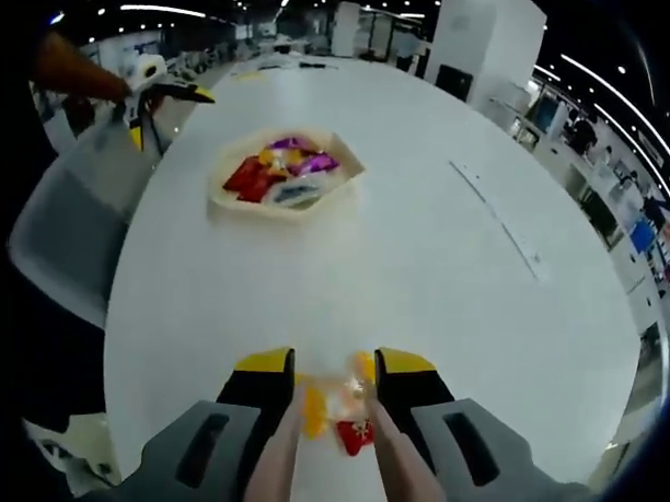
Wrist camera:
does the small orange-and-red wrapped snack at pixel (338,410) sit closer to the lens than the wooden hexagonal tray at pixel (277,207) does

Yes.

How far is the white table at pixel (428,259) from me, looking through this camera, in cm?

Approximately 25.5 centimeters.

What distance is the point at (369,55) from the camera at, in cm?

Approximately 450.0 centimeters.

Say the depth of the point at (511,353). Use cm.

Approximately 18.6 centimeters.

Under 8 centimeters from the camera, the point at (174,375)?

No.

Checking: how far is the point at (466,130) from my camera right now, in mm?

Approximately 576 millimeters.

